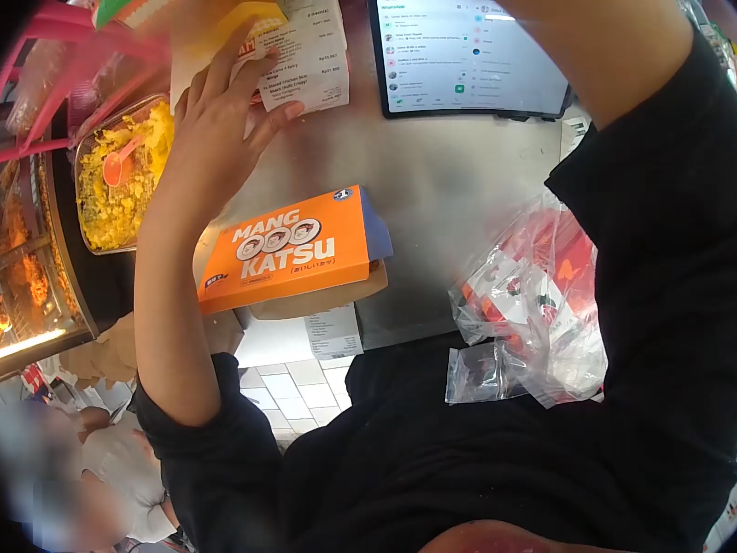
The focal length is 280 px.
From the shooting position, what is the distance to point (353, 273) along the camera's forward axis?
0.721 ft

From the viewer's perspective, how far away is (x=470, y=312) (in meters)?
0.32

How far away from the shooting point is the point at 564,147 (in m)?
0.39

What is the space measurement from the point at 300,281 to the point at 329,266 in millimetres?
27

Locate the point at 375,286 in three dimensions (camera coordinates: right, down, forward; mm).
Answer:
(8, 13, 351)

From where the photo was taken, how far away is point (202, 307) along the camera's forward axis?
0.24 m

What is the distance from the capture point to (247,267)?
0.25m

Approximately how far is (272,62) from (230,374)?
0.32 meters

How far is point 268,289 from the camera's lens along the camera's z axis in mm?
228

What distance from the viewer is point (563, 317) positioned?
0.27m

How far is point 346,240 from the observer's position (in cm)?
23.8

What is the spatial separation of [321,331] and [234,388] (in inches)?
6.60

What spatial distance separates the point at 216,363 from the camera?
0.28 metres

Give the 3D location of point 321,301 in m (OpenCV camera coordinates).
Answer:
(-0.060, 0.031, 0.354)

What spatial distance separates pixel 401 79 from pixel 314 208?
17.7 cm

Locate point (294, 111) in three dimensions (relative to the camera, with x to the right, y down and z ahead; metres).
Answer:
(-0.060, -0.128, 0.190)
